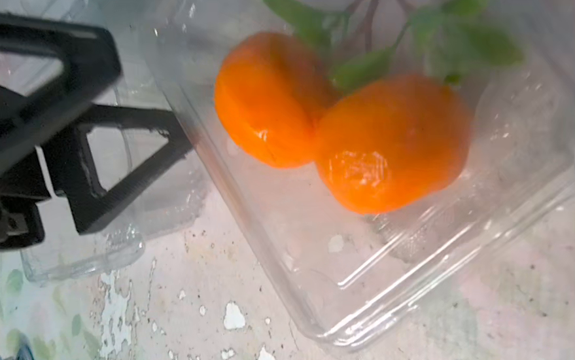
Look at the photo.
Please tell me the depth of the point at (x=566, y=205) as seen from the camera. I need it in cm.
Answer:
Close to 16.6 centimeters.
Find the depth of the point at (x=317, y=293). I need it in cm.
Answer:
I'd estimate 24.9 centimeters.
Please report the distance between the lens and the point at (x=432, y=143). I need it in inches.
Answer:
Looks like 6.0 inches.
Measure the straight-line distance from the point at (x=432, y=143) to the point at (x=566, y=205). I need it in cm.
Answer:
Looks like 6.5 centimeters.
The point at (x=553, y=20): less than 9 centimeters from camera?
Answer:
no
